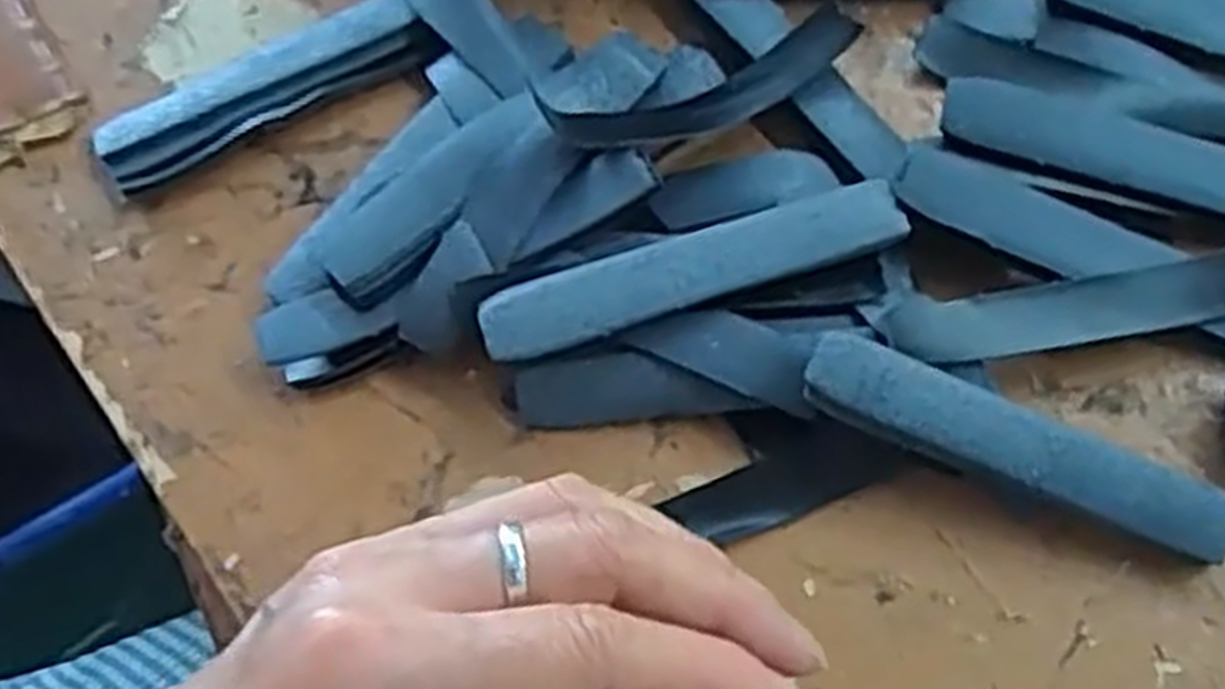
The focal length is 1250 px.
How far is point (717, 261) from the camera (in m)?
0.332
